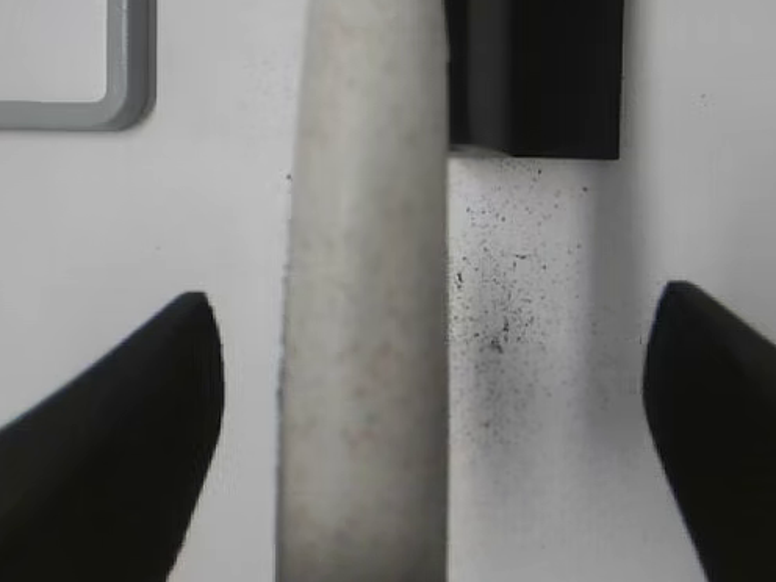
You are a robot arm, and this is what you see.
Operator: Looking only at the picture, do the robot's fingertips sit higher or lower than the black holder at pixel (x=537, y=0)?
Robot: The robot's fingertips are lower in the picture.
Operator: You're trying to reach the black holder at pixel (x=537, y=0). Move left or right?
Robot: That's right.
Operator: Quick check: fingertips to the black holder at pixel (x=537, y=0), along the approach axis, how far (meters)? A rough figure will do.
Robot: About 0.12 m, forward only.
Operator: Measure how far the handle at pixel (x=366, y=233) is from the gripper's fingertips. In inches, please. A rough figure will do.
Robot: approx 2 in
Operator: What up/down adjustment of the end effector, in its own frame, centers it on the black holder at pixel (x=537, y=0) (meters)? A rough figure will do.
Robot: It's 0.03 m up in the gripper's frame.
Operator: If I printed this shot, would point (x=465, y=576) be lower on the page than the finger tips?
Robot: Yes.
